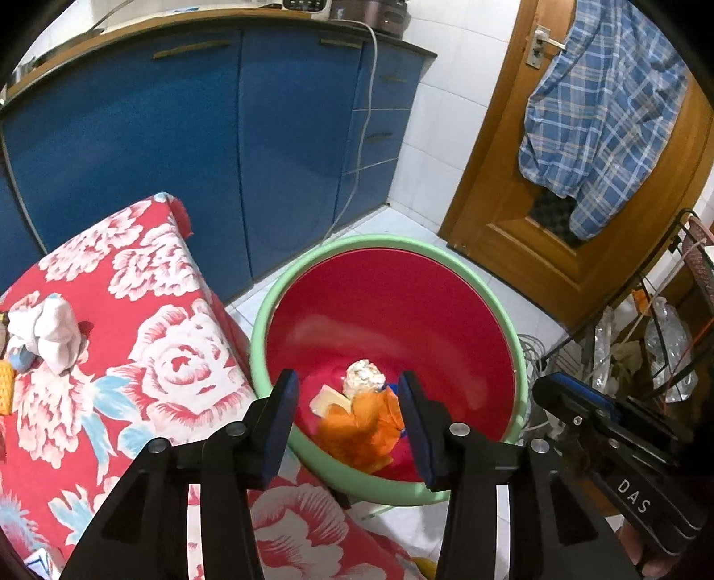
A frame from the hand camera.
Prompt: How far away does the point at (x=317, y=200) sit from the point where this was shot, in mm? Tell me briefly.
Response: The scene depth at the point at (x=317, y=200) is 849 mm.

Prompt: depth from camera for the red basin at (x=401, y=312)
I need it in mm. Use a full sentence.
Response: The estimated depth of the red basin at (x=401, y=312) from the camera is 346 mm.

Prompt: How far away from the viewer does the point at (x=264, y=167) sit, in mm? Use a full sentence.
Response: In this image, the depth of the point at (x=264, y=167) is roughly 593 mm.

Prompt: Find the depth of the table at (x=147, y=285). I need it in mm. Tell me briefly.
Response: The table at (x=147, y=285) is at a depth of 186 mm.

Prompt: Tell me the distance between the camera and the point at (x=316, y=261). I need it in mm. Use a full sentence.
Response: From the viewpoint of this photo, the point at (x=316, y=261) is 257 mm away.

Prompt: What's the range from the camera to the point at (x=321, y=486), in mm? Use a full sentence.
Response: Along the camera's viewing axis, the point at (x=321, y=486) is 128 mm out.

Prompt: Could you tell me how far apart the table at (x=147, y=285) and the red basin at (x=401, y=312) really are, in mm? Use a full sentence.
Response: The segment joining the table at (x=147, y=285) and the red basin at (x=401, y=312) has a length of 286 mm.

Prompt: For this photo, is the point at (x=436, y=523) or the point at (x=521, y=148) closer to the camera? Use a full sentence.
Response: Looking at the point at (x=436, y=523) and the point at (x=521, y=148), what sits nearer the lens is the point at (x=436, y=523).

